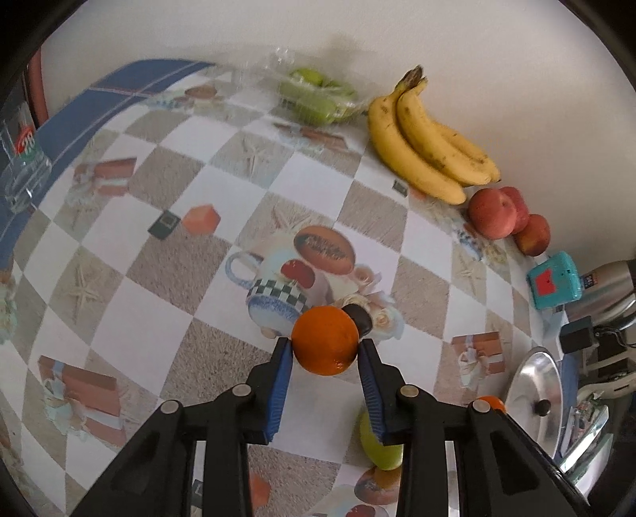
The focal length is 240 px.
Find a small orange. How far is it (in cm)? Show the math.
Pixel: (325, 336)
Endpoints: (324, 306), (324, 375)
Size in the image = 375 − 306 = 69 px
Real size ≈ 3.5 cm
Distance = focal length × real size ÷ size in the image = 240 × 3.5 ÷ 69 = 12.2 cm
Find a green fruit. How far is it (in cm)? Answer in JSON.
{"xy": [385, 456], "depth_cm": 12.1}
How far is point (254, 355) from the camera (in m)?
0.151
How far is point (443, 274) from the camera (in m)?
0.228
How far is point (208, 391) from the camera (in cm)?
13.2
